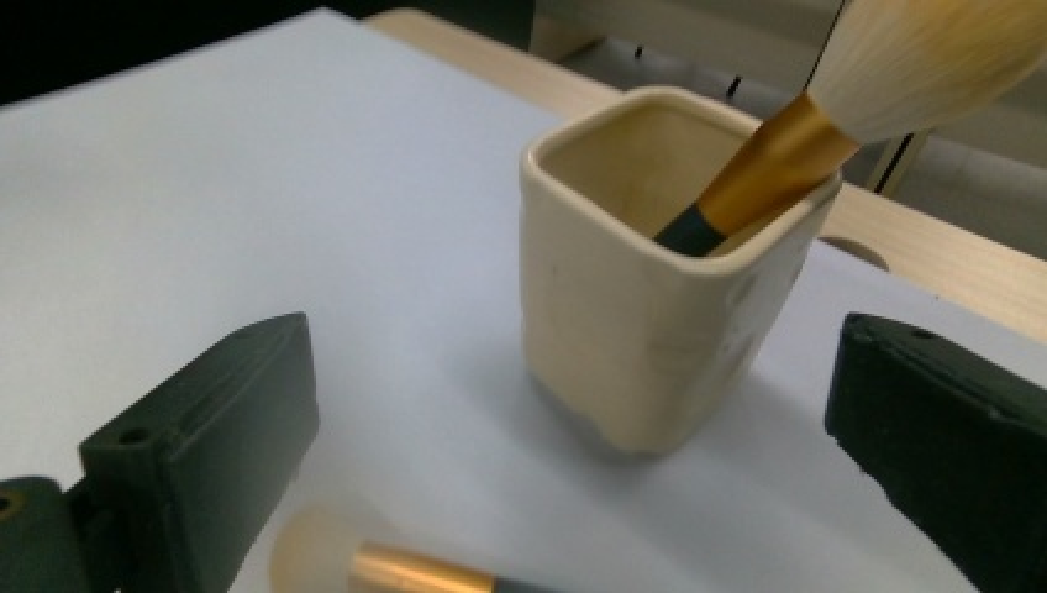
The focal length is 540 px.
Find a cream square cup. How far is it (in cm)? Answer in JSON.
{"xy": [648, 319], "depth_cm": 15.5}
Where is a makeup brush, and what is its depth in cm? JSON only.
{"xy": [924, 58], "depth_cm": 12.0}
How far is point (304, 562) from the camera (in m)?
0.188
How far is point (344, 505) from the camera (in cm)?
20.4
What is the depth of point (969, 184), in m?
1.294
